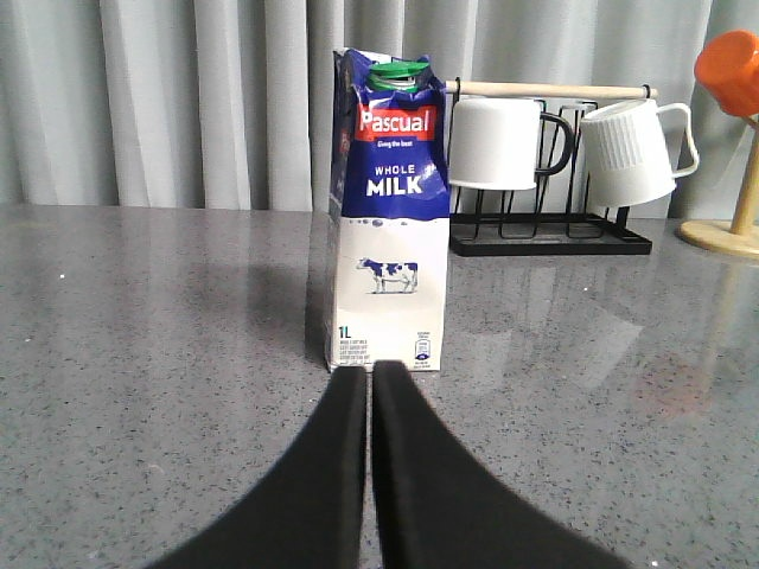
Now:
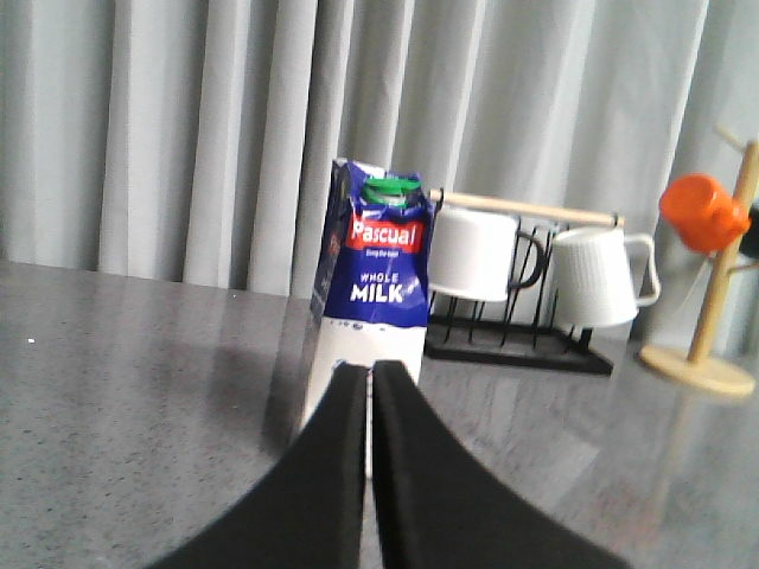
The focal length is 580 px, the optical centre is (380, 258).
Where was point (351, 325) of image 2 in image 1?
[371, 222]
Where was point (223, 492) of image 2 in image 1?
[265, 397]
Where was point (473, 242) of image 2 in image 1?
[495, 129]
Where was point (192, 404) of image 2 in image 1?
[227, 320]
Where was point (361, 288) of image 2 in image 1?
[376, 183]
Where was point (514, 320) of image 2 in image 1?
[545, 209]
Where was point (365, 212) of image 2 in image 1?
[373, 101]
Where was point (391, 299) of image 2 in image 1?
[410, 191]
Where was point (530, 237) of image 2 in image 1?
[557, 119]
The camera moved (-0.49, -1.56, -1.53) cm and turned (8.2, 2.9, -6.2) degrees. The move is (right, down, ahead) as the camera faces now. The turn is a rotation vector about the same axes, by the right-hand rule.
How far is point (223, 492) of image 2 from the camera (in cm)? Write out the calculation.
In image 1: (265, 397)
Lens distortion: small
Corrected for the turn = (265, 397) rotated by (-8.2, -2.9, 6.2) degrees = (208, 475)
Parallax in y = 475 - 492 = -17 px
Pixels from centre = 475 - 258 = 217 px
Depth = (focal length * move down - pixels from centre * move ahead) / parallax = (580 * (-1.56) - 217 * (-1.53)) / (-17) = (-904.8 - (-332.01)) / (-17) = -572.79 / (-17) = 33.7 cm
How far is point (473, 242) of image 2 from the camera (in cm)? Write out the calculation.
In image 1: (495, 129)
Lens distortion: small
Corrected for the turn = (495, 129) rotated by (-8.2, -2.9, 6.2) degrees = (471, 226)
Parallax in y = 226 - 242 = -16 px
Pixels from centre = 226 - 258 = -32 px
Depth = (focal length * move down - pixels from centre * move ahead) / parallax = (580 * (-1.56) - (-32) * (-1.53)) / (-16) = (-904.8 - 48.96) / (-16) = -953.76 / (-16) = 59.6 cm
